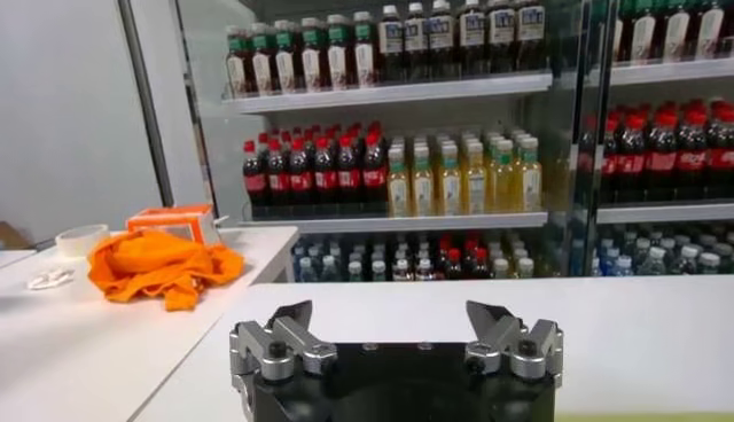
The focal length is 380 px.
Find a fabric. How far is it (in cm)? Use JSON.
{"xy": [151, 264], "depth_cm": 63.1}
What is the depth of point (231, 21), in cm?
110.5
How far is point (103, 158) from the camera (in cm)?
172.2
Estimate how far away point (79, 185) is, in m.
1.78
